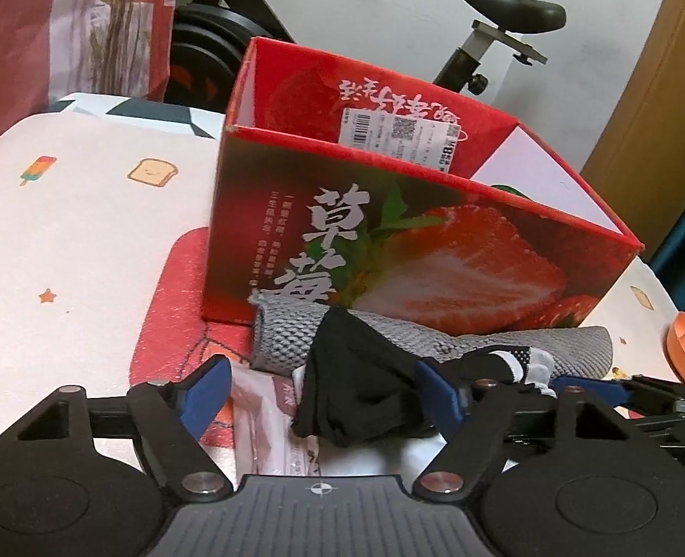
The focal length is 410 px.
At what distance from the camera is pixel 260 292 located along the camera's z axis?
223 millimetres

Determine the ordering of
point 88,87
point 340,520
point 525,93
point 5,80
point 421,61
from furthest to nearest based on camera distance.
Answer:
point 421,61 → point 525,93 → point 88,87 → point 5,80 → point 340,520

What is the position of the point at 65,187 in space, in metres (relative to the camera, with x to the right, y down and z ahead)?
(-0.233, -0.076, 0.278)

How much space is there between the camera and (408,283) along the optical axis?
0.764 feet

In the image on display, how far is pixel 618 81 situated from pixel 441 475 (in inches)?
34.62

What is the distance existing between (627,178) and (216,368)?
834mm

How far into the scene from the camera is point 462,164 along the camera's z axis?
0.43 meters

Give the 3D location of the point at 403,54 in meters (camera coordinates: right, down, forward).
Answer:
(0.181, -0.637, 1.025)

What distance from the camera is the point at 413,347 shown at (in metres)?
0.22

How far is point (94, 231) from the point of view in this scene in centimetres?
25.5

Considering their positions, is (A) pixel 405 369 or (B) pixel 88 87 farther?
(B) pixel 88 87

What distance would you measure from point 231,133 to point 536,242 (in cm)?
18.1

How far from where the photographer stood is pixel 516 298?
10.20 inches

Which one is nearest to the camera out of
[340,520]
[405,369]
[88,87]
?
[340,520]

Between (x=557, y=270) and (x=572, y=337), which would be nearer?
(x=557, y=270)

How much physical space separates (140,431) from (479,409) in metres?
0.07

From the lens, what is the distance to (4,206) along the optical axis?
0.24m

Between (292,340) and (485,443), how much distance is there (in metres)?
0.13

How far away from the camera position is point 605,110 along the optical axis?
646mm

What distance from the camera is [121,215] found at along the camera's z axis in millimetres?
277

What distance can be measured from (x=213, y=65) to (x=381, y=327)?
2.606 feet

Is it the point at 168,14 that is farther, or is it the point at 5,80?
the point at 168,14

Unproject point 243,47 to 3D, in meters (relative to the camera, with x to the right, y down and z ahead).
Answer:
(-0.208, -0.496, 0.752)
